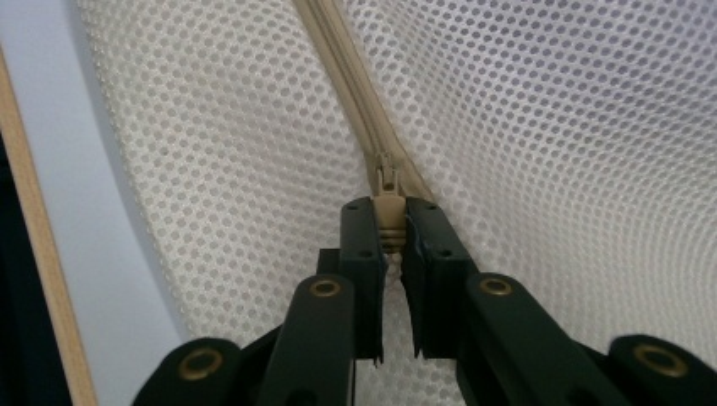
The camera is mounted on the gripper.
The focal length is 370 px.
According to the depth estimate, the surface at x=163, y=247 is 11.6 cm from the camera.
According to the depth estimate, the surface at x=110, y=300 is 12.3 cm from the camera.
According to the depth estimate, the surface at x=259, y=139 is 13.4 cm from the camera.
